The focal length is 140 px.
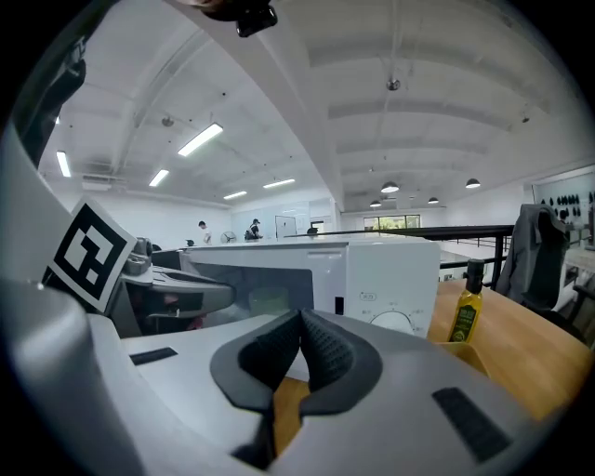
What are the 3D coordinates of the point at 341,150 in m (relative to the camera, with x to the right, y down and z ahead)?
(1.392, -3.019, 4.116)

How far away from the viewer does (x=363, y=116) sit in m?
2.678

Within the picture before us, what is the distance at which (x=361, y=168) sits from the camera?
5204mm

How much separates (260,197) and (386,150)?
5.580 metres

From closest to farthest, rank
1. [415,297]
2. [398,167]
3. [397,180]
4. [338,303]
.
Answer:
[415,297]
[338,303]
[398,167]
[397,180]

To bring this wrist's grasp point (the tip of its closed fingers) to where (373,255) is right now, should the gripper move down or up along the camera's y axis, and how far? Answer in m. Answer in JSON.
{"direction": "up", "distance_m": 0.041}

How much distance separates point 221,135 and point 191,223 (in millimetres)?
4054

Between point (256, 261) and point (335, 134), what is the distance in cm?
457.8

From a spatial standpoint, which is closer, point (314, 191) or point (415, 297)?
point (415, 297)

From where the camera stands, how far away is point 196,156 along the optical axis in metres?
3.587

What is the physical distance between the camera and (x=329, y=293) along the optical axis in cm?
15.7

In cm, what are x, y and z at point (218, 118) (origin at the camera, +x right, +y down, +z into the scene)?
(-191.0, -288.5, 242.1)

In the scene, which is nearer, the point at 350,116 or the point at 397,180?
the point at 350,116

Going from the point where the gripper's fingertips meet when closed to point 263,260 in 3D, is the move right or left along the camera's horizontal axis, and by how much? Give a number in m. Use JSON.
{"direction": "left", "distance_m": 0.042}

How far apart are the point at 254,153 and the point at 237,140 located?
83.8 cm

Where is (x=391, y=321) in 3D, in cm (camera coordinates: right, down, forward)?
(8.0, 7.0, 10.0)

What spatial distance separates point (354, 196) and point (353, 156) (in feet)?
8.912

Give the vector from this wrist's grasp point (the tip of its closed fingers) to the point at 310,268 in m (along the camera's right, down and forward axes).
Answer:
(0.019, -0.021, 0.056)

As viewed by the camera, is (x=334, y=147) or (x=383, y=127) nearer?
(x=383, y=127)

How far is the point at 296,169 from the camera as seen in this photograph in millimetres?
5512

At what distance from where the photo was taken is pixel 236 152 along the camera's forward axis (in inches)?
155.14

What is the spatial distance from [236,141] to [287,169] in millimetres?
2463

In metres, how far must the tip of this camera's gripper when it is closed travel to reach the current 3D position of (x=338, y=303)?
0.075

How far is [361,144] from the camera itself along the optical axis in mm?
3769

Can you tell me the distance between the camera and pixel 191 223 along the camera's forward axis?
5.265m

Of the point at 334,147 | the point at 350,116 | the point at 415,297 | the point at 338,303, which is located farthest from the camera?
the point at 334,147

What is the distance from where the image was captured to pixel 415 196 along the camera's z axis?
19.388ft
